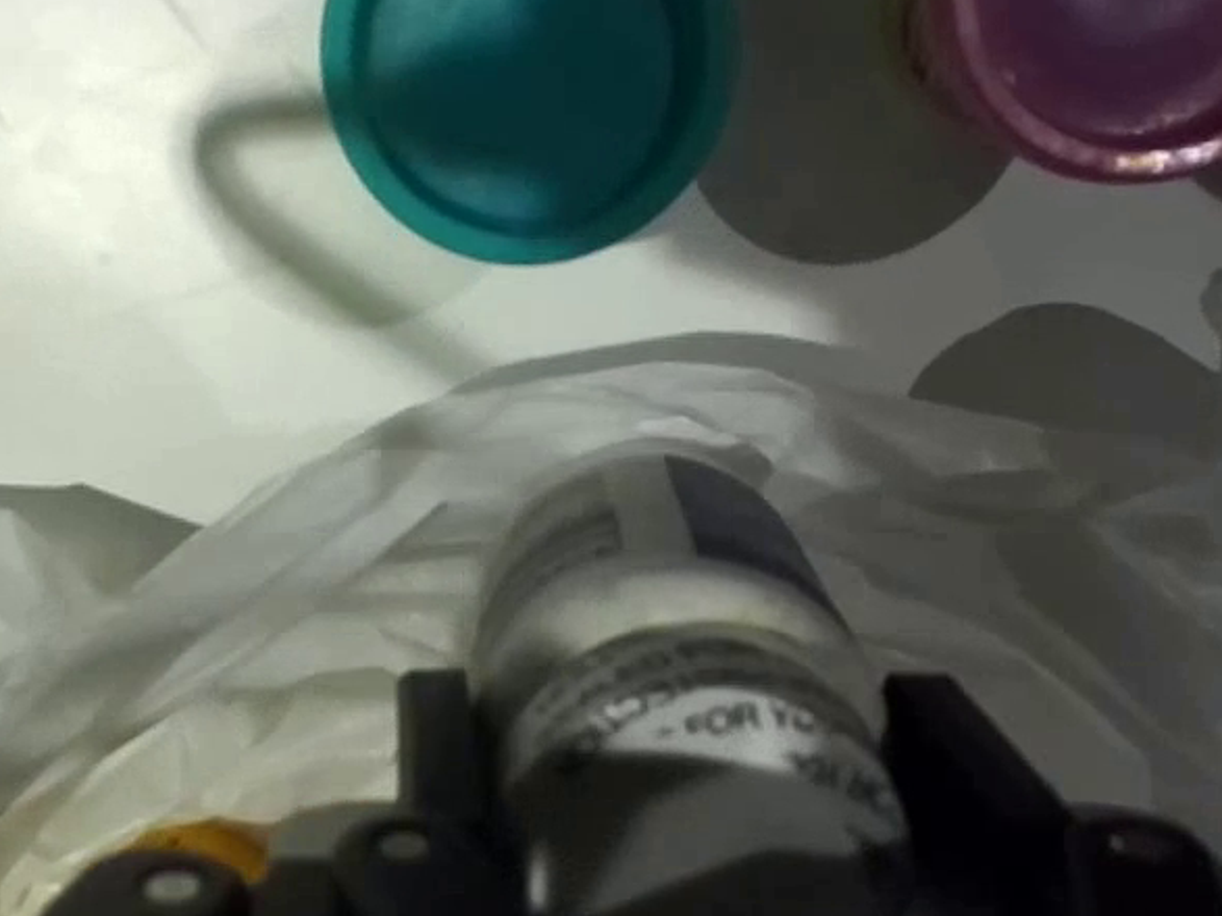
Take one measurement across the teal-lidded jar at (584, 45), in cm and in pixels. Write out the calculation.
Actual size ~ 5.1 cm
Endpoints: (321, 45), (737, 45)
Size in the image = 737 - 321 = 416 px
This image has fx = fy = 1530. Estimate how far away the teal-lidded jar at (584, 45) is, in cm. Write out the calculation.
Distance = focal length * actual size / size in the image = 1530 * 5.1 / 416 = 18.8 cm
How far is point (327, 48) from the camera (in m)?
0.188
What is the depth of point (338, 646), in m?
0.238
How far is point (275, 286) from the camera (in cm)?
25.0
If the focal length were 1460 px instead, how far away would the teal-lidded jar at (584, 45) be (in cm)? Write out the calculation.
Distance = focal length * actual size / size in the image = 1460 * 5.1 / 416 = 17.9 cm
